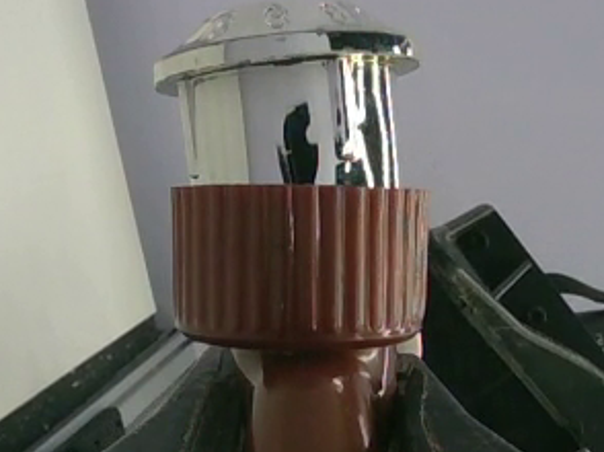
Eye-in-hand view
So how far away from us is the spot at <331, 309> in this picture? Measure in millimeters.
100

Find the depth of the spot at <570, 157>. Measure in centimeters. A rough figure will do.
79

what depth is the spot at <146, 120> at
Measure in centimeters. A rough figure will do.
86

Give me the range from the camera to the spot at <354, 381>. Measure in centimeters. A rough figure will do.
10

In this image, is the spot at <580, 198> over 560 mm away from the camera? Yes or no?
Yes

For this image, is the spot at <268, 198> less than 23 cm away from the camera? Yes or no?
Yes

